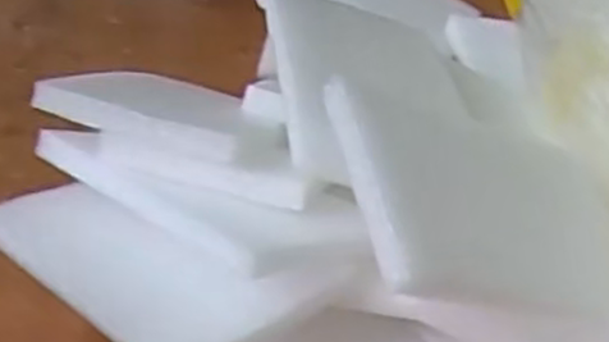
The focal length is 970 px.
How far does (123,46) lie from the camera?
0.730 m

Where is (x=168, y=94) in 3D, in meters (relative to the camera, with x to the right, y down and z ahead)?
(-0.074, -0.042, 0.526)

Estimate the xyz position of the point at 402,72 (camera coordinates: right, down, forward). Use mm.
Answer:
(53, -54, 537)

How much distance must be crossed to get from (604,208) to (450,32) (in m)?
0.279

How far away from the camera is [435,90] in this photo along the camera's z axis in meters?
0.543

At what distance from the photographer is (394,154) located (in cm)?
43.0

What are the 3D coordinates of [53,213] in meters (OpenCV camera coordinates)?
(-0.129, 0.022, 0.492)

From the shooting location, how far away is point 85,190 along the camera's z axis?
49.4 centimetres

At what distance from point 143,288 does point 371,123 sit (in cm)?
12.6

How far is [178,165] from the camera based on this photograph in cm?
47.6

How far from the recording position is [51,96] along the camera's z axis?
486 mm

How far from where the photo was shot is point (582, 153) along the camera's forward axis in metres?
0.556

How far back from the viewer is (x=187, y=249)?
43.7cm

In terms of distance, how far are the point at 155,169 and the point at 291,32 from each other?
0.109m

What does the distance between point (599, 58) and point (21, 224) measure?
13.33 inches

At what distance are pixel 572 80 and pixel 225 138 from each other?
22.8cm

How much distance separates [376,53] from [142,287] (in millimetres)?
194

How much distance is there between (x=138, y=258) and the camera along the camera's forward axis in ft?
1.471
